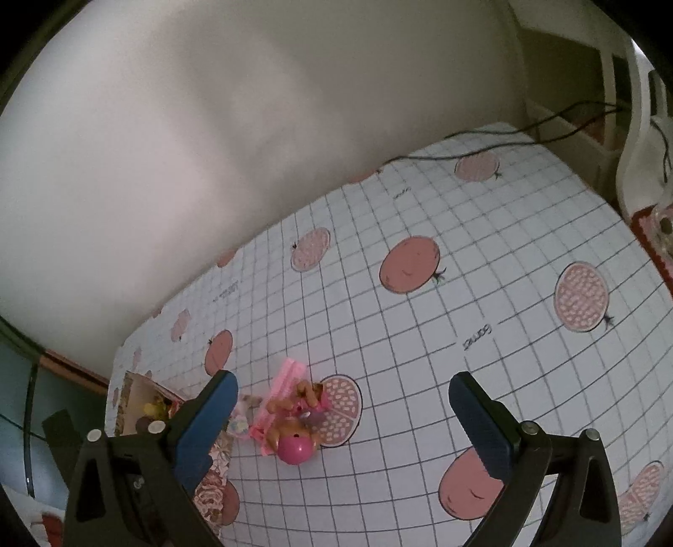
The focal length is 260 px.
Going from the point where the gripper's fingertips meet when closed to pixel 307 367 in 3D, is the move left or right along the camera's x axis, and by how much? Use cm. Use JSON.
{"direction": "left", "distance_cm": 3.5}

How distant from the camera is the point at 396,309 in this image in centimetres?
24.6

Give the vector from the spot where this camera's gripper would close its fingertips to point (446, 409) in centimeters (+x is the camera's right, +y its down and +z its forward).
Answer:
(8.4, 5.4, 5.2)

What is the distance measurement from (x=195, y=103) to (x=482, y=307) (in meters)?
0.465

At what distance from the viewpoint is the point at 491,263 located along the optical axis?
0.710 ft

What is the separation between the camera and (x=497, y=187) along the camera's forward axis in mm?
248

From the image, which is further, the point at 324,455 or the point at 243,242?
the point at 243,242

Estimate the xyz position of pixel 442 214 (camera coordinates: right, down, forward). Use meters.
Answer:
(0.117, -0.094, 0.271)

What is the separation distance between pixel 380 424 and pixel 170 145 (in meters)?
0.494

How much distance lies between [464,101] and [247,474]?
63.0 centimetres

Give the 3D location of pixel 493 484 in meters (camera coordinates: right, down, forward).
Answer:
(0.116, 0.142, 0.131)

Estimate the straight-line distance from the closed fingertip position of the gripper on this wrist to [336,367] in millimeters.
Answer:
123

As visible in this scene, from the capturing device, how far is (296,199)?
1.486ft

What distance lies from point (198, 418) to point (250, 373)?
244 mm

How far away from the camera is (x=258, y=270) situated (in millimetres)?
390

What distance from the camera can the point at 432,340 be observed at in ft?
0.704

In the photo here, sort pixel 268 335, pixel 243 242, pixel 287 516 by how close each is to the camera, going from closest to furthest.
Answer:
pixel 287 516, pixel 268 335, pixel 243 242

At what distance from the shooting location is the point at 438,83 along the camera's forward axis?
288mm

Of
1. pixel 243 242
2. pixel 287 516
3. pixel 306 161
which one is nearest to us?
pixel 287 516

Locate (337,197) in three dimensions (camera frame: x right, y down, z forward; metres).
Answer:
(-0.004, -0.151, 0.377)

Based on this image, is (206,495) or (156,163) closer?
(206,495)

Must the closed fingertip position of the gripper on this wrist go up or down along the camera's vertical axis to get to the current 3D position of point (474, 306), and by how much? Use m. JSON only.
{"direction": "up", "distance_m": 0.028}

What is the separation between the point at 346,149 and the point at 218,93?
0.234m

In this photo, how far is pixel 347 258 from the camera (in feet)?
1.013

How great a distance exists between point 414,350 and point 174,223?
19.51 inches

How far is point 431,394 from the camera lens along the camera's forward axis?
7.61 inches

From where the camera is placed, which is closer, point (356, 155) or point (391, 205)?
point (391, 205)
